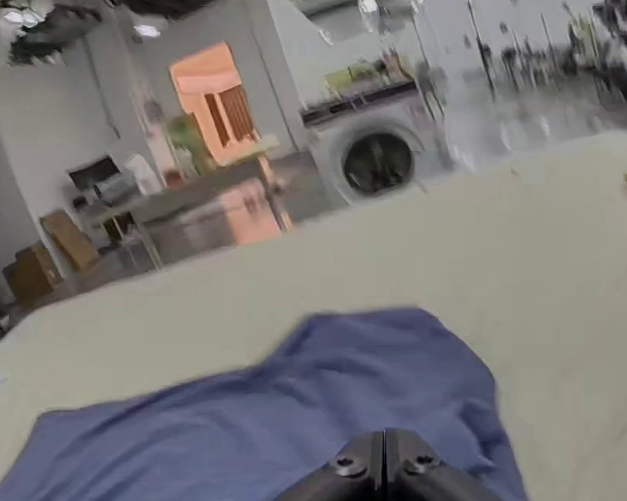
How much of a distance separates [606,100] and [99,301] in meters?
5.45

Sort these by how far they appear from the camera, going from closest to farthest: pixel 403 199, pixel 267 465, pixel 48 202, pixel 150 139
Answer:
pixel 267 465
pixel 403 199
pixel 48 202
pixel 150 139

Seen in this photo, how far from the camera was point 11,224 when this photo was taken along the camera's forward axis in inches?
197.39

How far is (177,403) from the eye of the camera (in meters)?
0.53

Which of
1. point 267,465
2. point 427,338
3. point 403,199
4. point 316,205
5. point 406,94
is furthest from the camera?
point 316,205

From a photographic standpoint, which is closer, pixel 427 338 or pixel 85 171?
pixel 427 338

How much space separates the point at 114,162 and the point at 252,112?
2346mm

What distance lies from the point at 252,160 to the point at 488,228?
4.774ft

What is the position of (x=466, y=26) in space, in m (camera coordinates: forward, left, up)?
(6.981, -2.719, 4.251)

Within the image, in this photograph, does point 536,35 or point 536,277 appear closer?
point 536,277

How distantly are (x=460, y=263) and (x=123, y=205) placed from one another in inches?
74.64

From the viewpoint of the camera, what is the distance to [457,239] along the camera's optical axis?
2.213 feet

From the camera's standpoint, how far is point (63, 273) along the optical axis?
17.119ft

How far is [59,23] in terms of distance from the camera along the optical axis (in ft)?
16.23

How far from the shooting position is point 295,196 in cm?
492.4

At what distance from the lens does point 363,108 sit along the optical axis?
196.3 cm

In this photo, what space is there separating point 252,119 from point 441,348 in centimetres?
695.4

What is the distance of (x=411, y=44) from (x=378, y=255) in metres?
7.84

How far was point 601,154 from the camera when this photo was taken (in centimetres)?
79.5

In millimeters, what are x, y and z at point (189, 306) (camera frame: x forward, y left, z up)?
(854, 254, -112)

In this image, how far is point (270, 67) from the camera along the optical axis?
6.53 m

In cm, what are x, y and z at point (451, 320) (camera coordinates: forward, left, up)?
(47.9, -15.9, -8.2)

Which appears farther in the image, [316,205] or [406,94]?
[316,205]
